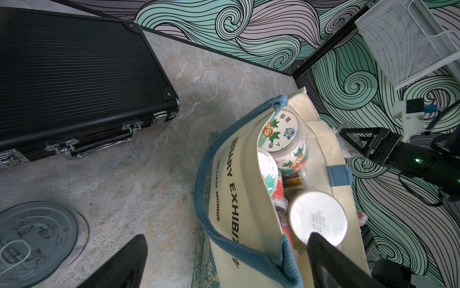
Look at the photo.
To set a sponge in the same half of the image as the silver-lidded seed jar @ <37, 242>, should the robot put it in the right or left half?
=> left
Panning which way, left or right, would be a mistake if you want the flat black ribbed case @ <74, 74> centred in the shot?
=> right
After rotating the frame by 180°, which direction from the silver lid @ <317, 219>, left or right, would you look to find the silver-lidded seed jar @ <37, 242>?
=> right
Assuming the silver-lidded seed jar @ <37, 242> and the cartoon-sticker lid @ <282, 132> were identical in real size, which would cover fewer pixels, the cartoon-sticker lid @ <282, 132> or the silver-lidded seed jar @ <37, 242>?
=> the cartoon-sticker lid
